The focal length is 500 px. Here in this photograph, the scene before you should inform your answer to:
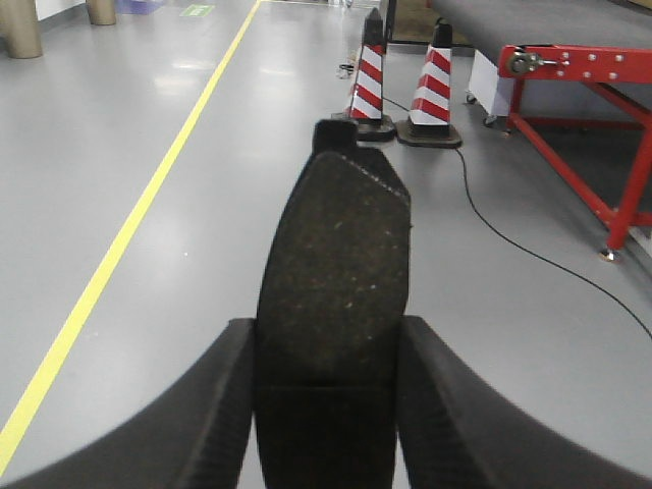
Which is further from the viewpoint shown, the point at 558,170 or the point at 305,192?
the point at 558,170

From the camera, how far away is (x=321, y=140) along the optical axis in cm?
13.0

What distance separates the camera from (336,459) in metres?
0.13

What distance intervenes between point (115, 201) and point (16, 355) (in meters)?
0.86

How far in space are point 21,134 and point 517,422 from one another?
3056mm

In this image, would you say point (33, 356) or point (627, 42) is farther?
point (627, 42)

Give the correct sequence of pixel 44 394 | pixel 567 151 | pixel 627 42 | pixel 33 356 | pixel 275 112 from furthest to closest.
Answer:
pixel 275 112 → pixel 567 151 → pixel 627 42 → pixel 33 356 → pixel 44 394

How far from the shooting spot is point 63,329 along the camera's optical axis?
1.50 metres

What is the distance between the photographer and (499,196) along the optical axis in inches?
94.13

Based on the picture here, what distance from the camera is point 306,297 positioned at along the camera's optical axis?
0.13 meters

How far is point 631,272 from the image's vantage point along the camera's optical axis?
1.92 meters

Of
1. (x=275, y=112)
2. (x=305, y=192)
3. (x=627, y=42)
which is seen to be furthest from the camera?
(x=275, y=112)

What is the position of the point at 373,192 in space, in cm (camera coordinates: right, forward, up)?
(1.2, 13.0, 0.9)

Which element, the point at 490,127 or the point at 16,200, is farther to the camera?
the point at 490,127

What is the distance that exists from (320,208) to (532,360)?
1.56 m

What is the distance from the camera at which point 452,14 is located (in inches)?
88.05

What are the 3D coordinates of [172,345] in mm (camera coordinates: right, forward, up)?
(-440, 1461, -339)

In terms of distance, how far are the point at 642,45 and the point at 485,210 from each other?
0.86 meters

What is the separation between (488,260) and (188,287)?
3.640 feet

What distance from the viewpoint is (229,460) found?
0.09 metres

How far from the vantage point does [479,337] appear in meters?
1.57

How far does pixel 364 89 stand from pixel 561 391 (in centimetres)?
191.9

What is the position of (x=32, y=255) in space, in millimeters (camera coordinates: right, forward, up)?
(-1032, 1789, -93)
